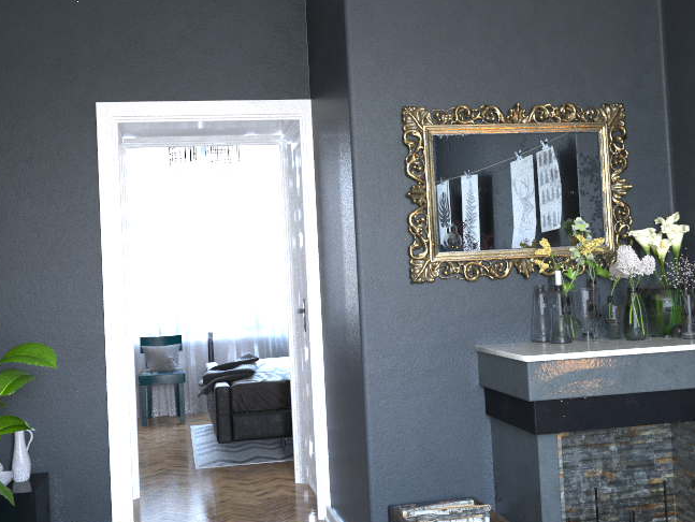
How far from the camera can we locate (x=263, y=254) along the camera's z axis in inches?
382

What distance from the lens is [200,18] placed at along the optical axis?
5131 mm

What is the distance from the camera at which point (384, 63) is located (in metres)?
4.14

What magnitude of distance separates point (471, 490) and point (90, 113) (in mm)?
2729

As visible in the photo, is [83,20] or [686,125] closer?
[686,125]

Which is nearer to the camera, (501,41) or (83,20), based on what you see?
(501,41)

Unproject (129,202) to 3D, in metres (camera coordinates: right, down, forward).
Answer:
(-2.16, -0.58, 9.46)

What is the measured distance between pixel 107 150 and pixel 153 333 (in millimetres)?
4706

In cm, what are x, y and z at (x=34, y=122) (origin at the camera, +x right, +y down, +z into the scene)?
(-163, -72, 496)

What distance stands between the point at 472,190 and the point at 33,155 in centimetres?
233

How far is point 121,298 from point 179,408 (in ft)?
15.1

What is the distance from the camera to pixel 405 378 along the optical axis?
4.13 metres

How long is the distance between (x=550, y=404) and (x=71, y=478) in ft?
8.64

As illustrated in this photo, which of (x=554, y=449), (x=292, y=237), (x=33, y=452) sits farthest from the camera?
(x=292, y=237)

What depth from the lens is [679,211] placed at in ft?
14.2

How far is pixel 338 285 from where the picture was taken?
4580mm

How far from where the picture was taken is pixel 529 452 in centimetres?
374

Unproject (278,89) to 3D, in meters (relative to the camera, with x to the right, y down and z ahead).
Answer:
(-0.38, -0.94, 5.20)

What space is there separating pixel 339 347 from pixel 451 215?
0.92 meters

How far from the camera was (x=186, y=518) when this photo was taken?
17.6 feet

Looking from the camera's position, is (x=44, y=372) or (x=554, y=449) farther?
(x=44, y=372)

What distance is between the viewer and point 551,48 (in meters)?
4.28

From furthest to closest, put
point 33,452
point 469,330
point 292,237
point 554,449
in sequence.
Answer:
point 292,237 > point 33,452 > point 469,330 > point 554,449
